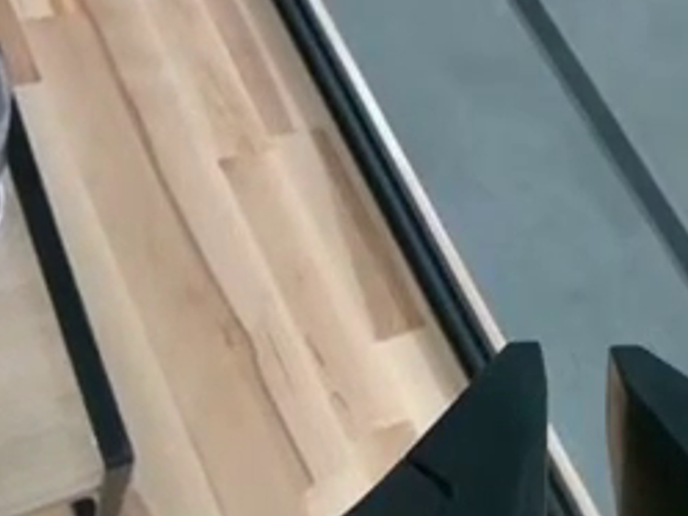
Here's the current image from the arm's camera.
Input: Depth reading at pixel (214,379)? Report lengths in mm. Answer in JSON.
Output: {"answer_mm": 574}
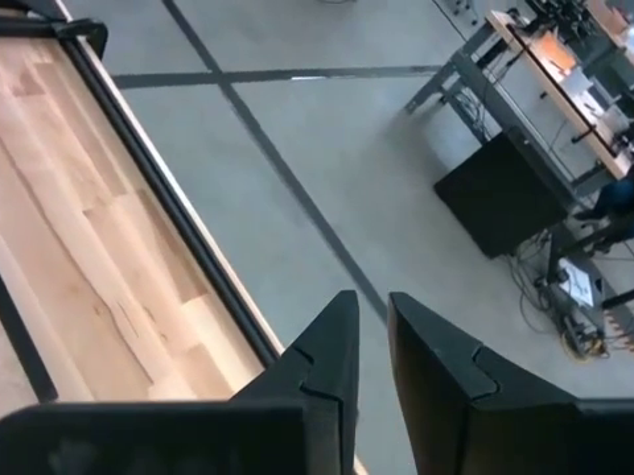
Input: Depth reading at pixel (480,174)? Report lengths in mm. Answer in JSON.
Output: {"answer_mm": 2469}
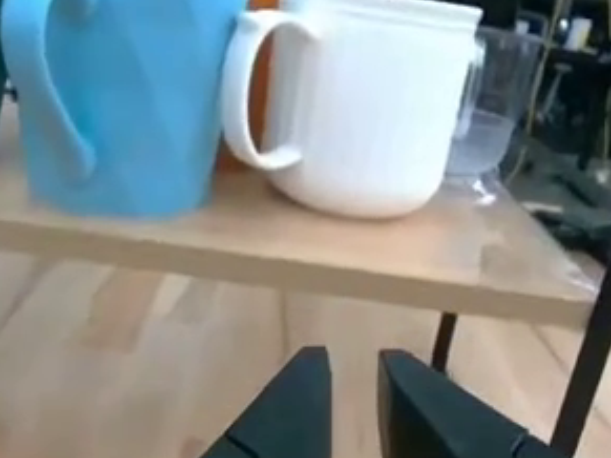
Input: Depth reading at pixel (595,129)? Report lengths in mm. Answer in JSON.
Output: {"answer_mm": 4815}
